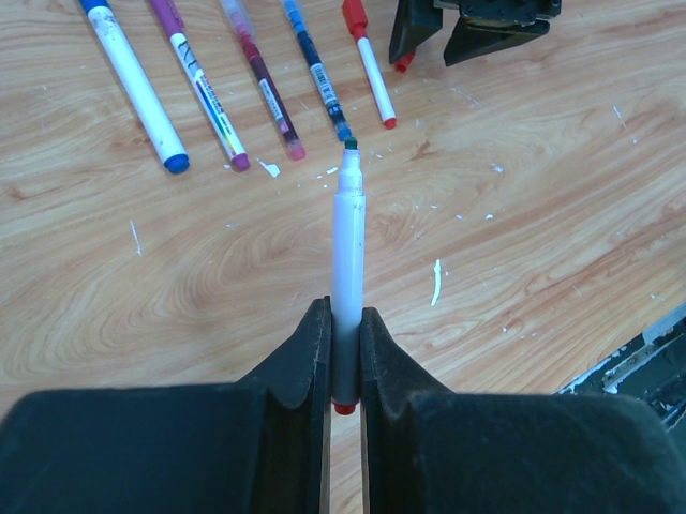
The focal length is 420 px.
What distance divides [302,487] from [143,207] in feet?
0.74

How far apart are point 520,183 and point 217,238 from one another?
23.7 cm

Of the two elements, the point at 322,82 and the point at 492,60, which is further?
the point at 492,60

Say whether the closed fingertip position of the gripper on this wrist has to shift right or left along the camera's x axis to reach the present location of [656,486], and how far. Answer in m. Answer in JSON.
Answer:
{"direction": "right", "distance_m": 0.023}

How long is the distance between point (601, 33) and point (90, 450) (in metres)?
0.52

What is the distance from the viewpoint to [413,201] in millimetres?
304

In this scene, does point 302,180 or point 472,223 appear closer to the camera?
point 302,180

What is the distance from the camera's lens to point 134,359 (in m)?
0.23

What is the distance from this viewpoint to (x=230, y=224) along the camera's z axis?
0.26 m

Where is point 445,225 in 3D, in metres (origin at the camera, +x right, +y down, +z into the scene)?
(0.070, -0.026, 0.307)

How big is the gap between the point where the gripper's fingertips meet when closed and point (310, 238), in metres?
0.13

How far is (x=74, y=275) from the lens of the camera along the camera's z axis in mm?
231

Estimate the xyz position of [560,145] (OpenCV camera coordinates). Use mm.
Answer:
(181, -100, 358)

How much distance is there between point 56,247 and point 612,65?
48.8 cm

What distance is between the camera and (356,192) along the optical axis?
0.11 meters

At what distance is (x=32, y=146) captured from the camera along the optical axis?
240 millimetres

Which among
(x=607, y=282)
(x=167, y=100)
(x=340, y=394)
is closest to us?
(x=340, y=394)

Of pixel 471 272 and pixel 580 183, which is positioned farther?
pixel 580 183

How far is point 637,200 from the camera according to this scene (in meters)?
0.37

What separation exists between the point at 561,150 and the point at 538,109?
0.04m

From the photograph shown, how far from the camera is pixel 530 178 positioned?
1.115 feet

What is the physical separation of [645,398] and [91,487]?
1.304 ft

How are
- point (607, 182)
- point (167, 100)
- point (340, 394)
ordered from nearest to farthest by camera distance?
point (340, 394) < point (167, 100) < point (607, 182)

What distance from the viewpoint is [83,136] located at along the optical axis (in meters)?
0.25

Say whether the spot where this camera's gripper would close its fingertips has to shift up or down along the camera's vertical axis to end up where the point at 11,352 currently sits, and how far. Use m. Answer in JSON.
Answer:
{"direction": "down", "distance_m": 0.029}

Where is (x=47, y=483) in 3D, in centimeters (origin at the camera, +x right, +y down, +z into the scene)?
(-2.2, 1.6, 3.0)

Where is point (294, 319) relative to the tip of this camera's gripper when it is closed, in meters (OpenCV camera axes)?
(-0.034, 0.018, 0.111)
